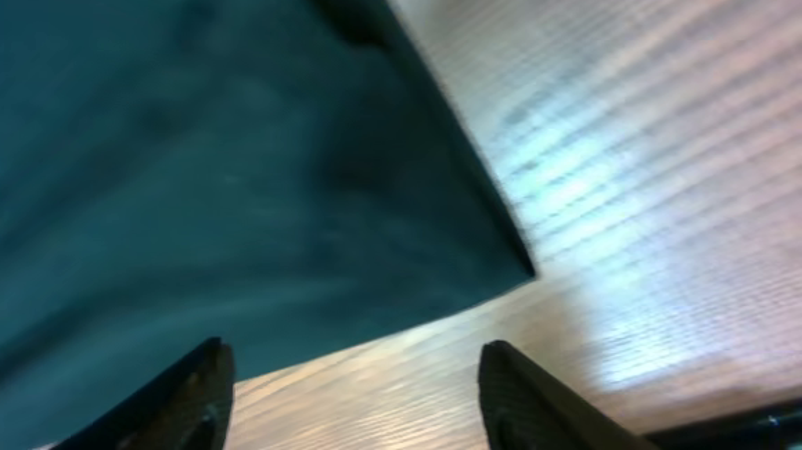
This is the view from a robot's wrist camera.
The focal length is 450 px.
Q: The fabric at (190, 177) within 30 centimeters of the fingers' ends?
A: Yes
